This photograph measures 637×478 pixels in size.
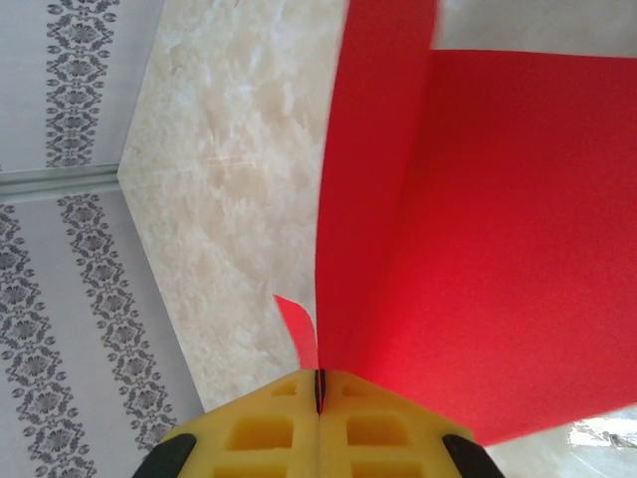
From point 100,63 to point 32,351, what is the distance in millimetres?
451

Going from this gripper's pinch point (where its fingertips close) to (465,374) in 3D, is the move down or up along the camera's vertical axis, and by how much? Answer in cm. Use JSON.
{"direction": "down", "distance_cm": 4.1}

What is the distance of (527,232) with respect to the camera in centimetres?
19.2

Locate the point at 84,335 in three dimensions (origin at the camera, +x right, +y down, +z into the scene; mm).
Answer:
(-397, 155, 657)

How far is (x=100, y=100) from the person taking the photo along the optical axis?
0.578m

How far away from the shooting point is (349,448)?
2.37 inches

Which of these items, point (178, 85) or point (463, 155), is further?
point (178, 85)

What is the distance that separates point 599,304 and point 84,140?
29.00 inches

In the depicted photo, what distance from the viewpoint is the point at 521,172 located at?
0.614 ft

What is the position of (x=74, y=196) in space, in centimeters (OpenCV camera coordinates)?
(-46.0, -8.8, 73.0)

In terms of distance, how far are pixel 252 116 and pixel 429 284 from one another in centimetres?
23.3

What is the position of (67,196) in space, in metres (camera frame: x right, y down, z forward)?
(-0.469, -0.087, 0.723)

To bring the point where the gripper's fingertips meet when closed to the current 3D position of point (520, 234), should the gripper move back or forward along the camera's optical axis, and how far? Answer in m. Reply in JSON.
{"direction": "forward", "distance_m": 0.101}

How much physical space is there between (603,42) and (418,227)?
0.116 metres

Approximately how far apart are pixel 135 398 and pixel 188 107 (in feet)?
1.635

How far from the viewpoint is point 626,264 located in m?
0.169

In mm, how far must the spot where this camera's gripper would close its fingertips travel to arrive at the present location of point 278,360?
355

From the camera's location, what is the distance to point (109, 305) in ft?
2.279

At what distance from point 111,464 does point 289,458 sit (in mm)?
716

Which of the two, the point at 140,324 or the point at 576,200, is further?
the point at 140,324

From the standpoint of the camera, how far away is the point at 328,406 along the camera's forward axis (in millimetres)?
72

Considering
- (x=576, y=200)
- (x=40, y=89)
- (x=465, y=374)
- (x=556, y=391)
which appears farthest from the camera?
(x=40, y=89)

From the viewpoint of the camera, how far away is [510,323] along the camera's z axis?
207mm

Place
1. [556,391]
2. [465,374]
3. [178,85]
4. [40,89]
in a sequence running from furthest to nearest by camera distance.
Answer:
[40,89]
[178,85]
[465,374]
[556,391]

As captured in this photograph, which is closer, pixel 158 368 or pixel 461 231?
pixel 461 231

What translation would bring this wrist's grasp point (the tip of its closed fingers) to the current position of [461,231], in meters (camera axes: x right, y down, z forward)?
(0.077, -0.042, 0.118)

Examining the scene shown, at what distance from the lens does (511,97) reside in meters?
0.182
